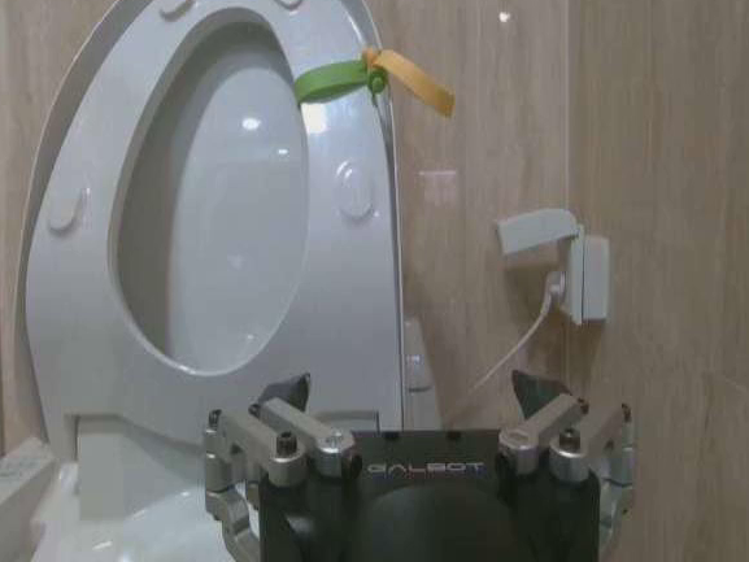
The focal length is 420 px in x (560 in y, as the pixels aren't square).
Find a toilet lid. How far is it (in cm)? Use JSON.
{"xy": [213, 244], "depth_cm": 49.5}
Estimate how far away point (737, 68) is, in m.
0.373
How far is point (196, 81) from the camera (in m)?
0.500
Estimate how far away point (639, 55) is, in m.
0.533
